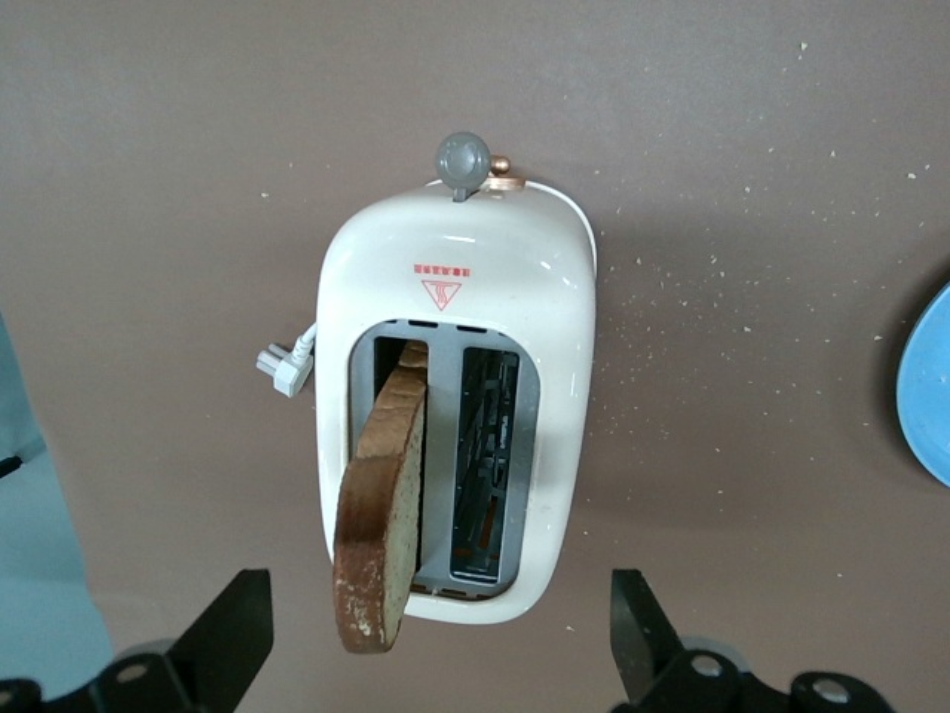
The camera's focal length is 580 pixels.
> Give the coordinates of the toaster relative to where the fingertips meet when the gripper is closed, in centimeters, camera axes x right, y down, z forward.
0.7, -10.2, 7.5
